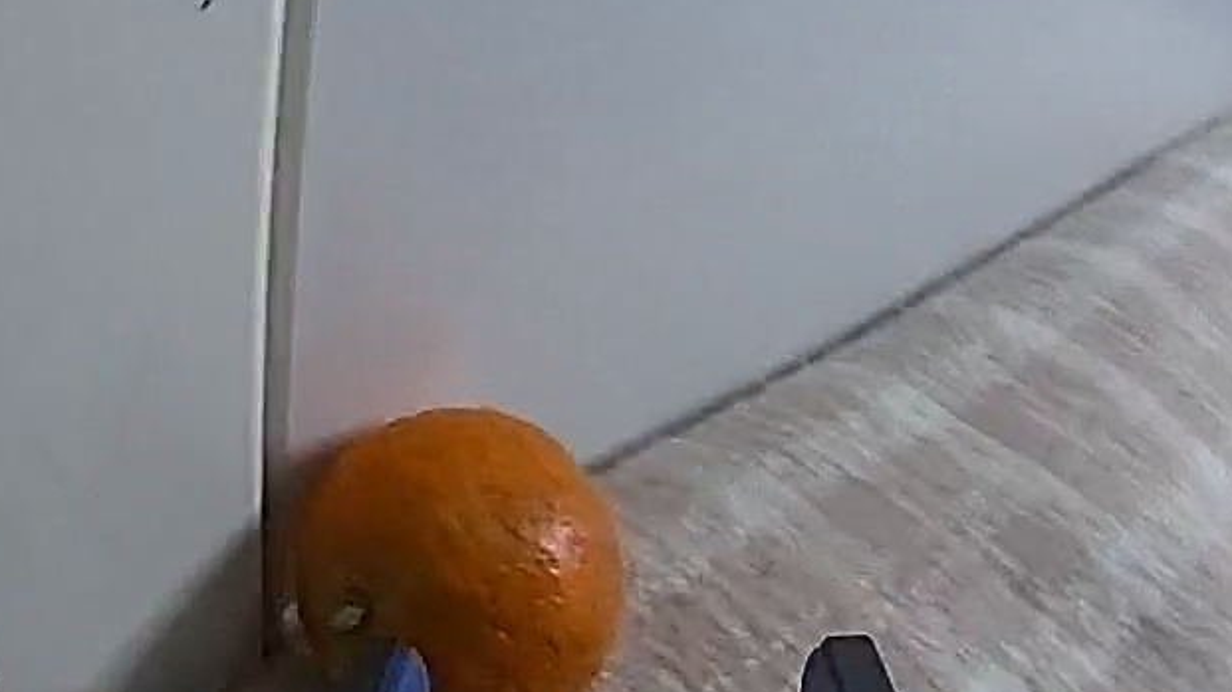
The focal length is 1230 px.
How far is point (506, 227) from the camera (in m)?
0.136
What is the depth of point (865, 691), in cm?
10.7
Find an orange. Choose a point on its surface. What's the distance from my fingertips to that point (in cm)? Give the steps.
Where the fingertips would meet: pixel (615, 676), depth ≈ 13.1 cm
Orange: pixel (457, 538), depth ≈ 13.0 cm
Ahead = object depth − fingertip depth = 13.0 − 13.1 = -0.1 cm
Right of the fingertips ≈ -1.7 cm
Down from the fingertips ≈ -1.5 cm
Total distance = √(ahead² + right² + down²) = √((-0.1)² + (-1.7)² + (-1.5)²) = 2.3 cm
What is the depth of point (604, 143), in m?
0.138
